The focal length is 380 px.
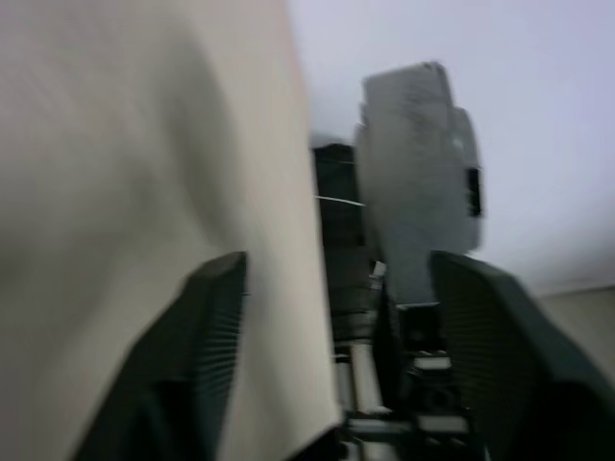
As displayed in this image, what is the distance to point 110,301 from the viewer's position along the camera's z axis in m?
0.103

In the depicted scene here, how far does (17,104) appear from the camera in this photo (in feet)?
0.272

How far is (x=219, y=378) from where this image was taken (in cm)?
7.7

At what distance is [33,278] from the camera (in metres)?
0.081

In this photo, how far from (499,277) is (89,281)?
0.098m

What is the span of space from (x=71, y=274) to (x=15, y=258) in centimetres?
1.5

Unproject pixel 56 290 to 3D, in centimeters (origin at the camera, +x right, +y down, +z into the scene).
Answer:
(-5.8, 1.3, 8.6)

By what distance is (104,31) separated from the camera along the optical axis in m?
0.122

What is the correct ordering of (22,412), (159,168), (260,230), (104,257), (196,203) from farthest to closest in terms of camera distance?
(260,230)
(196,203)
(159,168)
(104,257)
(22,412)

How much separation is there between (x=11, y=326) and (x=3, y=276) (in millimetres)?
10

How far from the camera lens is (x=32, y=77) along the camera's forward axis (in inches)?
3.48

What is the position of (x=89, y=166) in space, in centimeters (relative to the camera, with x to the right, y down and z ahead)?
(-6.1, -1.9, 10.5)

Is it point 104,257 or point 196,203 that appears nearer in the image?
point 104,257

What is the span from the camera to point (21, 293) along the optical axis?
7.7 centimetres

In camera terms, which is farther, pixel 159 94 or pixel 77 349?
pixel 159 94

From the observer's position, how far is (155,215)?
0.136 m

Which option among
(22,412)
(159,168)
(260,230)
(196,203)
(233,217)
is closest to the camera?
(22,412)

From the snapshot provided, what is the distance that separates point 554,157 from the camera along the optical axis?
2.921ft

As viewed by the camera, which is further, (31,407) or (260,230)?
(260,230)

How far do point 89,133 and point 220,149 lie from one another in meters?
0.117

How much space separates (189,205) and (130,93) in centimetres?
5.2

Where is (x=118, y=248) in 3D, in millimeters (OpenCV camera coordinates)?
(-56, 5, 112)

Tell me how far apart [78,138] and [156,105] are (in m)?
0.056
